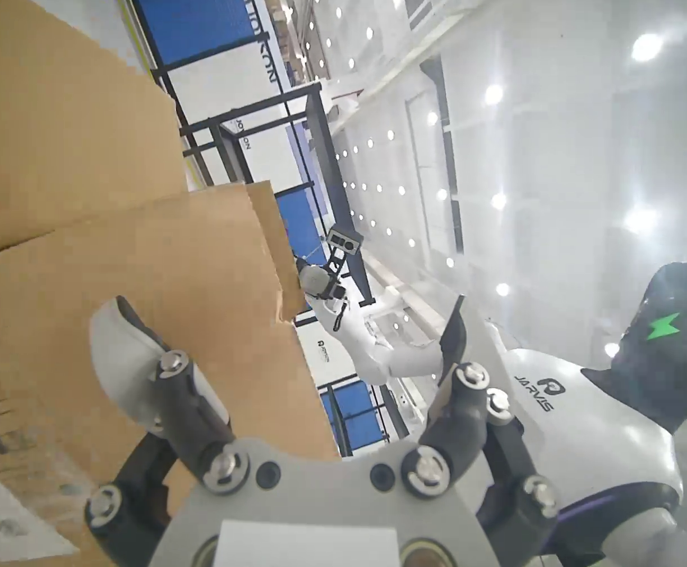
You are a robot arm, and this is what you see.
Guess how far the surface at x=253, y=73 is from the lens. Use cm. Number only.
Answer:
261.1
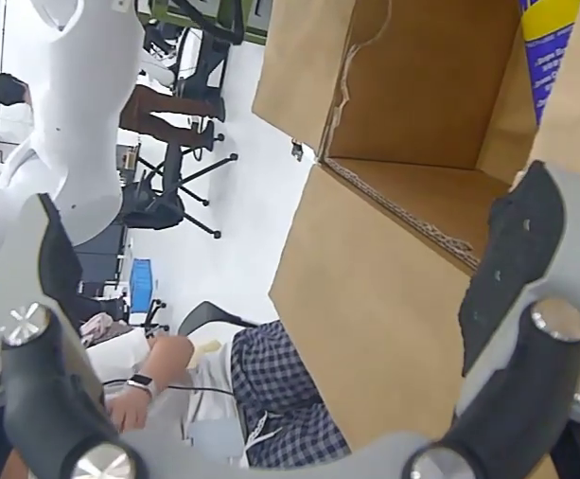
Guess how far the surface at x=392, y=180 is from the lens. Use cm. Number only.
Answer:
30.8
